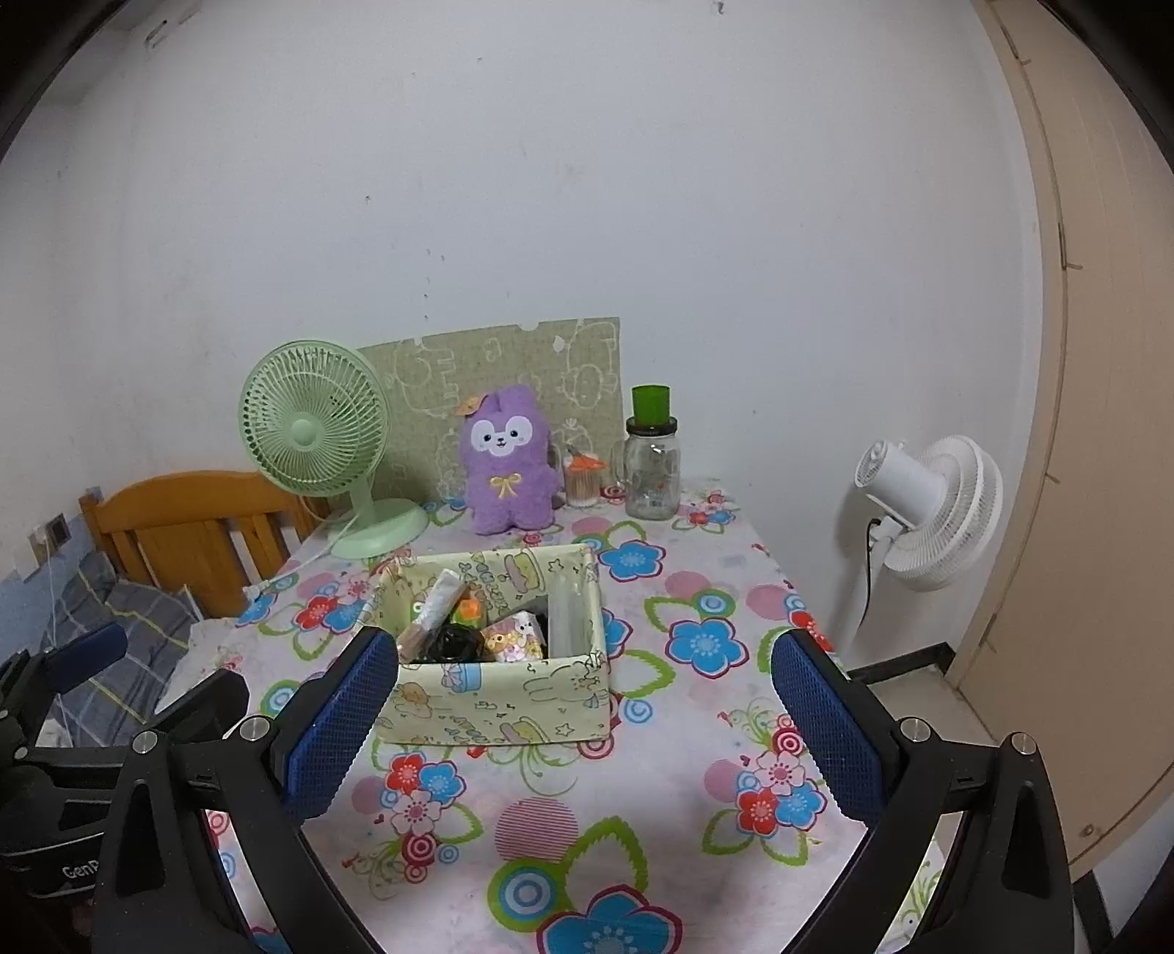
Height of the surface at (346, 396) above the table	9 in.
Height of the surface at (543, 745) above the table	0 in.
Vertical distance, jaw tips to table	9 in.
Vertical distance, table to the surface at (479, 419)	6 in.
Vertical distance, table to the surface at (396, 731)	1 in.
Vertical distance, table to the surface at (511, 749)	0 in.
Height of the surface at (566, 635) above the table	3 in.
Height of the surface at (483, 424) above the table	6 in.
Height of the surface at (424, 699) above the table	3 in.
